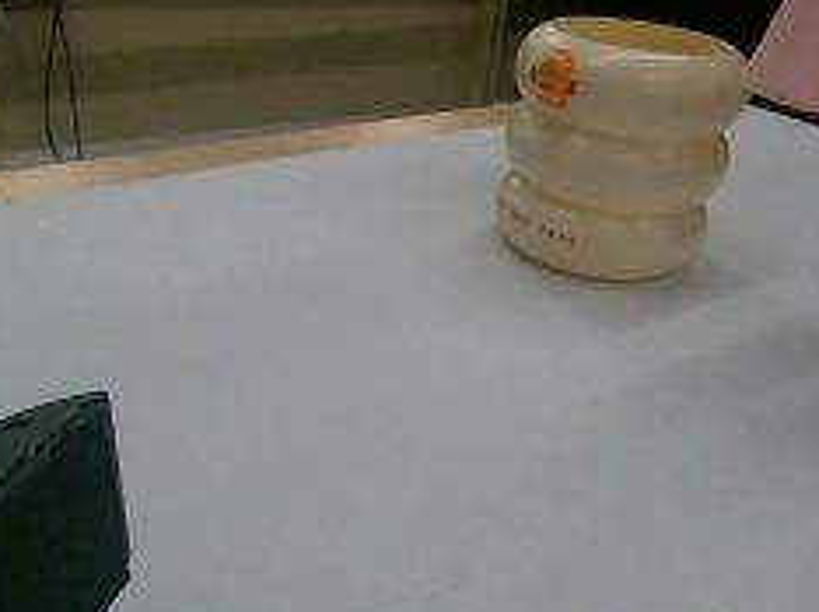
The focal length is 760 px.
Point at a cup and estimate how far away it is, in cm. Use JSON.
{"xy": [621, 148], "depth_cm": 31.9}
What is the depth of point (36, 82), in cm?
136.9
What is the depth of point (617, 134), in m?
0.314
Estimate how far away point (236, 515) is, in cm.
21.5
